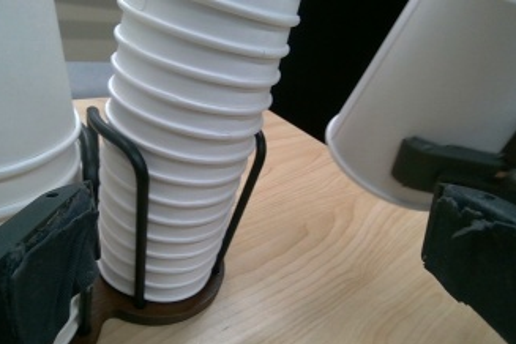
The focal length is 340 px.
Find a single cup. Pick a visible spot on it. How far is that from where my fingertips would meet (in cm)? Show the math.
Where the fingertips would meet: pixel (254, 212), depth ~ 11.4 cm
Single cup: pixel (459, 95), depth ~ 14.3 cm
Ahead = object depth - fingertip depth = 14.3 - 11.4 = 2.9 cm
Right of the fingertips ~ 8.9 cm
Down from the fingertips ~ -4.7 cm
Distance = sqrt(ahead**2 + right**2 + down**2) = sqrt(2.9**2 + 8.9**2 + (-4.7)**2) = 10.5 cm
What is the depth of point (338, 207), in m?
0.41
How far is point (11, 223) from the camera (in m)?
0.07
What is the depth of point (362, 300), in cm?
29.2
